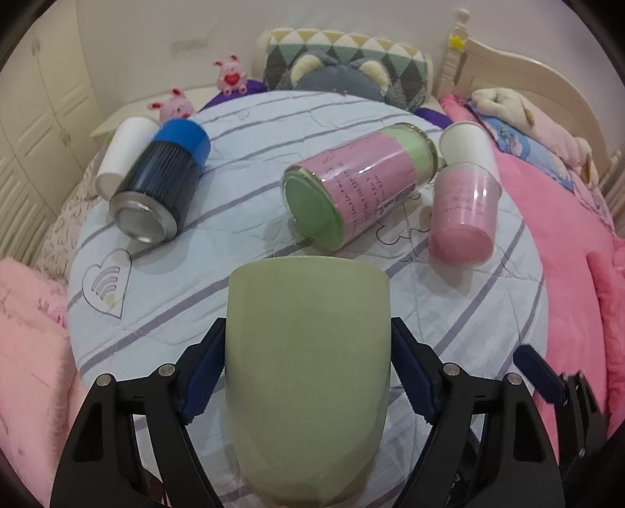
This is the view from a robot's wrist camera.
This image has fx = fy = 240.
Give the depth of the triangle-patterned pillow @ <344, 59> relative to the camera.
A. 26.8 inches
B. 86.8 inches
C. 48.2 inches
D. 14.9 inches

A

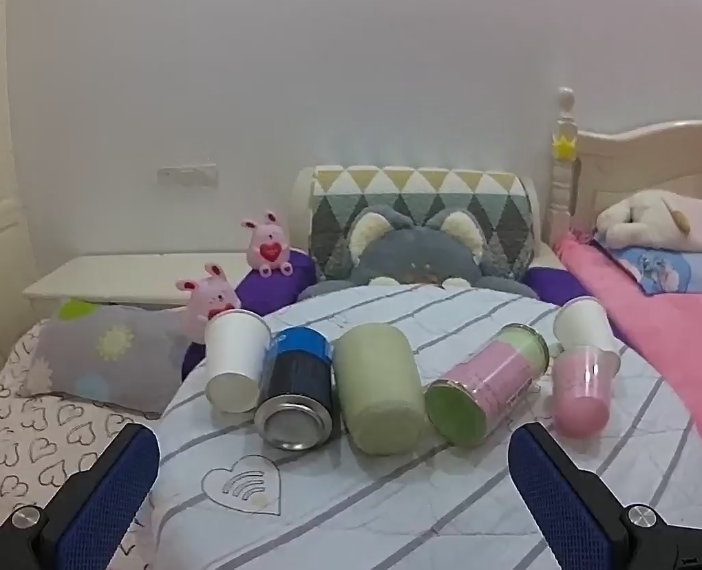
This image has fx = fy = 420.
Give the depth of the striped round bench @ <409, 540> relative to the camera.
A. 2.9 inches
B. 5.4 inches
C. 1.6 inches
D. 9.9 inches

D

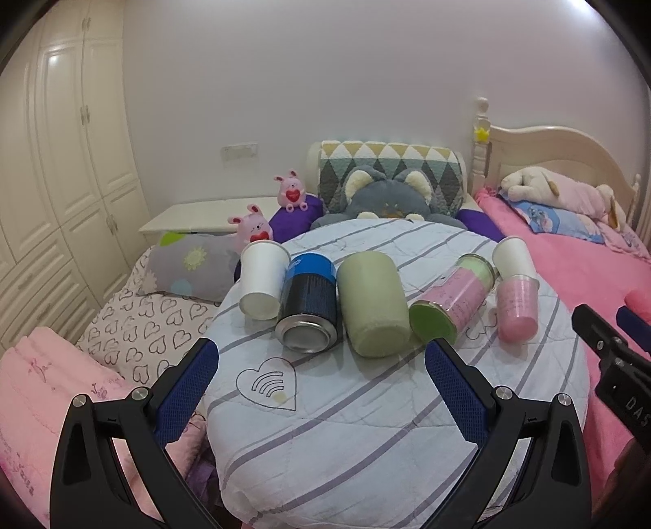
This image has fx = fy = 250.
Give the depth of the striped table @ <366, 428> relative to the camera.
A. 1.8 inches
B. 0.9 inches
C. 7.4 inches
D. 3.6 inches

C

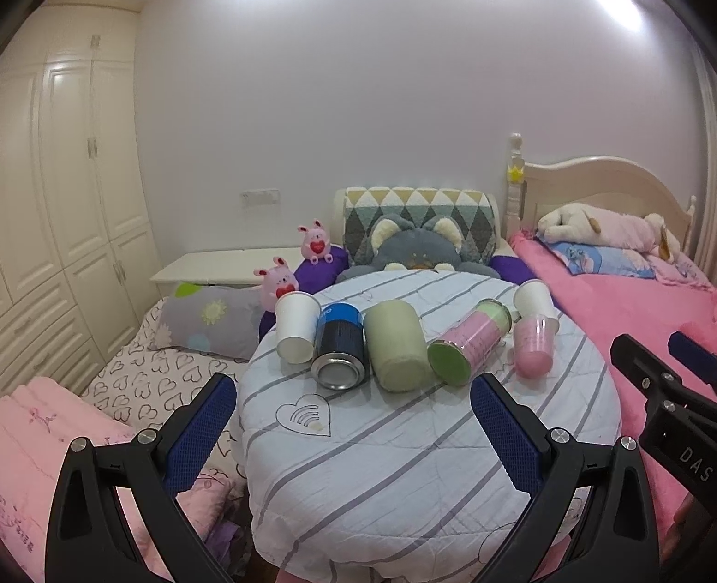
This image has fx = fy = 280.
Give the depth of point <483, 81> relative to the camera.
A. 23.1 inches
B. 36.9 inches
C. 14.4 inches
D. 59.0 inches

B

